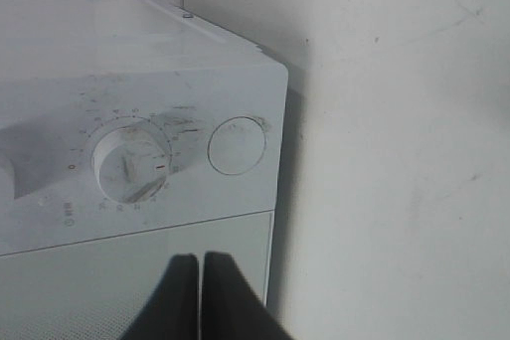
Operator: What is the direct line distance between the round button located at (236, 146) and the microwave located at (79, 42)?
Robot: 118 mm
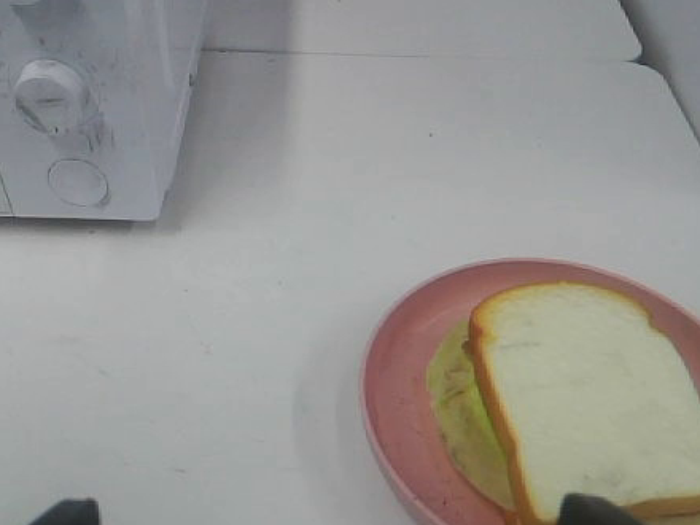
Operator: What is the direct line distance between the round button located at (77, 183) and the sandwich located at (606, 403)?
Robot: 333 mm
